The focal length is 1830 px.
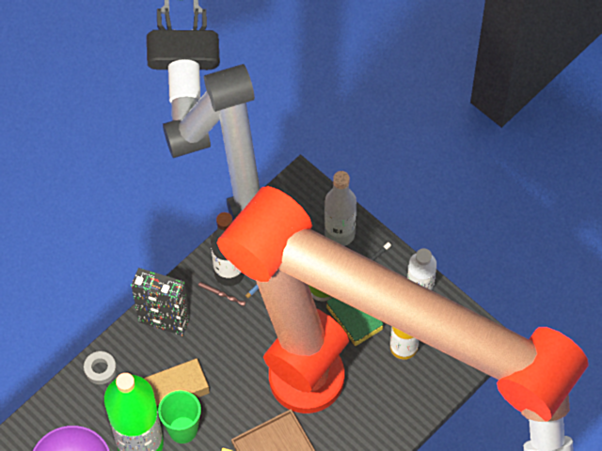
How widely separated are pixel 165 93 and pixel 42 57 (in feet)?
1.143

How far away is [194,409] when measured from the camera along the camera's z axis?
134.72 inches

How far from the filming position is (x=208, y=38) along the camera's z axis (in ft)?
11.584

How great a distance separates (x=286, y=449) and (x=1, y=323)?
1318mm

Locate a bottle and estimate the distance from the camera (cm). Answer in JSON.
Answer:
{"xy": [134, 414], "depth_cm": 322.3}

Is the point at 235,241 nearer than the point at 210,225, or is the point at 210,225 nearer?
the point at 235,241

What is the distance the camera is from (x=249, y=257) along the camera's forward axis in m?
3.025

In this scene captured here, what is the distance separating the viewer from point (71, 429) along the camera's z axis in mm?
3430

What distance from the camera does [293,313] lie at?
10.511 ft

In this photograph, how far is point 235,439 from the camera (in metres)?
3.445

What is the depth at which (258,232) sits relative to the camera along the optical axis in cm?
301.4

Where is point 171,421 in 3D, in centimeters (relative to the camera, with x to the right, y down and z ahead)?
(-24.4, 37.0, 346.4)

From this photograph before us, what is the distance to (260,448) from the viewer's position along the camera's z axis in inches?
135.73

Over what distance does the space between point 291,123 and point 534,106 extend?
2.102 feet

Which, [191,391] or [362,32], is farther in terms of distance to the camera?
[362,32]

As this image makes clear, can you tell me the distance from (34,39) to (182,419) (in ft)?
5.747

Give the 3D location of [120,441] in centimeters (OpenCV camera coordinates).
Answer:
(-32.8, 39.3, 334.1)

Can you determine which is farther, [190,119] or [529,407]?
[190,119]
